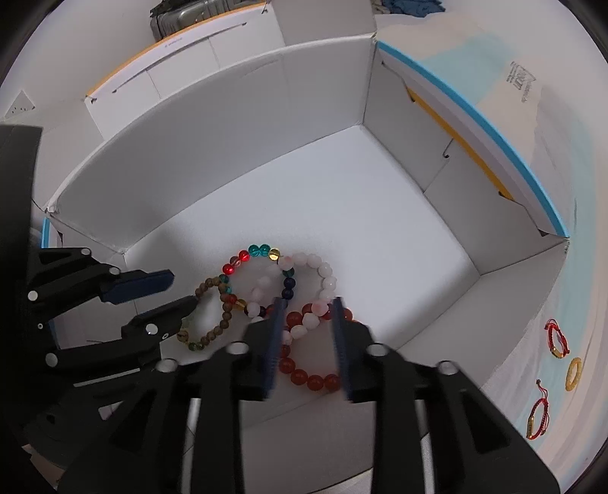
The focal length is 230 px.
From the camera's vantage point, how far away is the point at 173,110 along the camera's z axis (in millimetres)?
129

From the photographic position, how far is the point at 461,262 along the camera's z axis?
0.651 ft

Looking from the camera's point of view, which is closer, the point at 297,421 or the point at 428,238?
the point at 297,421

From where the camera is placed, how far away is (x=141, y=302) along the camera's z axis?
19.4 cm

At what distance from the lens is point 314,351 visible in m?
0.177

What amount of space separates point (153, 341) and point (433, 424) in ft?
0.427

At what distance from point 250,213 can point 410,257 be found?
0.515 ft

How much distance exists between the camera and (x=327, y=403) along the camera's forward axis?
14.6 cm

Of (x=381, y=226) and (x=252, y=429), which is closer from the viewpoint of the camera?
(x=252, y=429)

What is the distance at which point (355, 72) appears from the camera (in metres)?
0.176

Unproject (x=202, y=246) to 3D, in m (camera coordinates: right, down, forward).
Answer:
(-0.105, -0.001, 0.210)

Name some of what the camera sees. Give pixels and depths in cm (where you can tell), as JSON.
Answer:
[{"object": "grey suitcase", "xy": [189, 15]}, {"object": "open white cardboard box", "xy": [213, 125], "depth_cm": 16.2}, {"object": "red bracelet", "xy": [305, 378]}, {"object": "brown wooden bead bracelet", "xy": [227, 308]}, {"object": "yellow ring bracelet", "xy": [573, 374]}, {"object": "pale pink bracelet", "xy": [326, 277]}]

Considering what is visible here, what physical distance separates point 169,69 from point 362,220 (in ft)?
1.199

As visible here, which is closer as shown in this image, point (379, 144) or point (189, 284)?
point (189, 284)

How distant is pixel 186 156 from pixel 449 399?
22.8 cm

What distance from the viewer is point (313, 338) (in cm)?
18.0

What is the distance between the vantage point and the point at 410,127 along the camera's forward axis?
18.5cm

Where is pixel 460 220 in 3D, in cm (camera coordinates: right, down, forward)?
(14.3, -2.6, 19.0)
